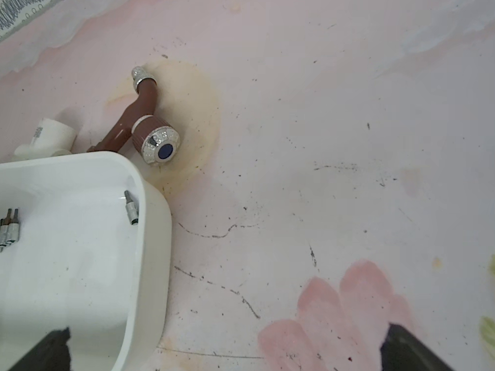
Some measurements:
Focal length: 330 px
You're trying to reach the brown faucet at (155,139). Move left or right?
Left.
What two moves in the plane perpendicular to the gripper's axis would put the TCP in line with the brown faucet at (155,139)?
Left 6.0 centimeters, down 2.9 centimeters.
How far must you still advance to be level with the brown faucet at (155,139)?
About 20.1 centimeters.
